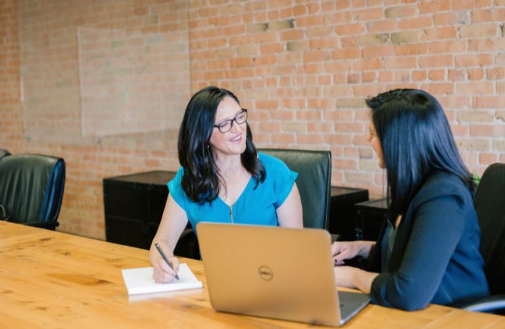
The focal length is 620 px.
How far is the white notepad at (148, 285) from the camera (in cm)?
182.3
